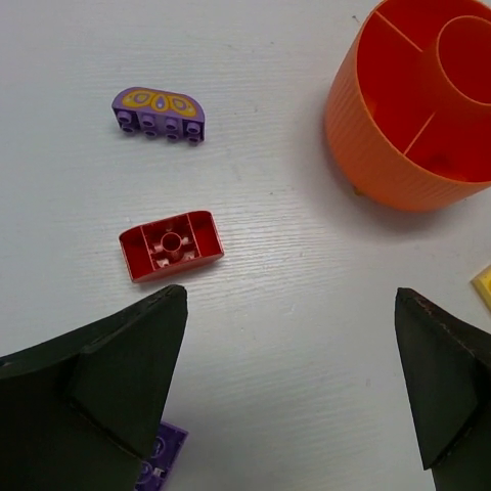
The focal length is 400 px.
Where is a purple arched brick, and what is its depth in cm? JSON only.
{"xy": [160, 114], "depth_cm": 28.1}
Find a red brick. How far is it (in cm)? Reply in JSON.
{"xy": [170, 247], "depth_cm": 26.6}
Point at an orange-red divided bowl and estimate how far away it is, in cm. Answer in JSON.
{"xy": [439, 102], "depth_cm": 25.4}
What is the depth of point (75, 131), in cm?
29.6
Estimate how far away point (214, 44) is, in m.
0.34
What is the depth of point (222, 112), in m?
0.33
